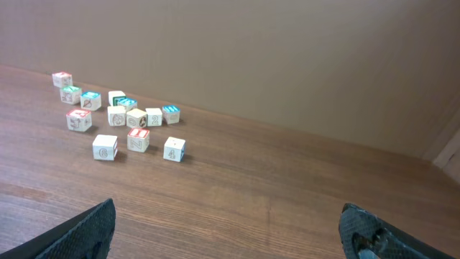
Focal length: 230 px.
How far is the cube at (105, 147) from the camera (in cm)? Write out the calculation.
Real size ~ 3.9 cm
Opposite edges: (105, 135), (105, 160)
Size in pixels = 160 - 135 = 25 px
Distance from the camera = focal length * real size / size in pixels = 230 * 3.9 / 25 = 35.9 cm
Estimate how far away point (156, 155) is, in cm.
41.3
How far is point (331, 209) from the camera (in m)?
0.38
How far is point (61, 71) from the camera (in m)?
0.63
